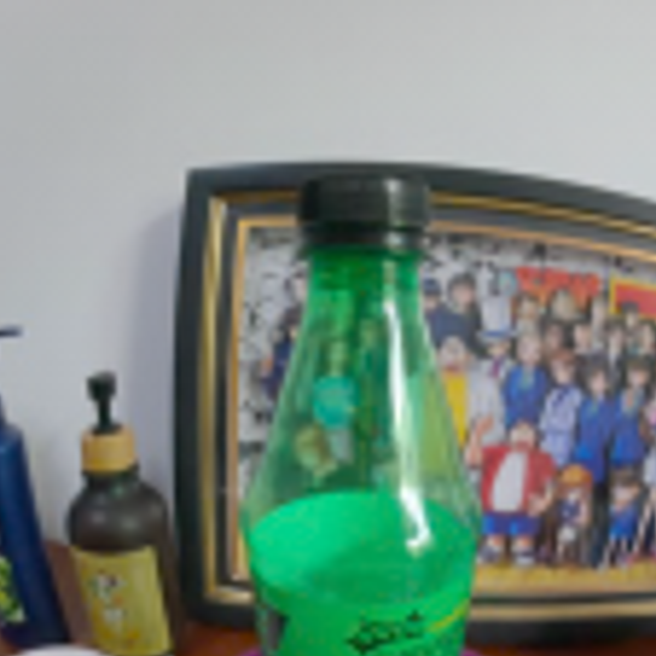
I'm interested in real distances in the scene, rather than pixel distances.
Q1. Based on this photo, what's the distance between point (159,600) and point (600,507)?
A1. 13.0 in

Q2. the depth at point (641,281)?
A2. 13.5 in

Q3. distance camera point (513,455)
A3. 13.4 in

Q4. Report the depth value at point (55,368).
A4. 18.0 in

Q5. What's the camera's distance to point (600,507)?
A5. 12.9 in

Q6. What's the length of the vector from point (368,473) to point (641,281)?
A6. 14.0 in

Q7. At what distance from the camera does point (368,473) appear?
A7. 3.4 in

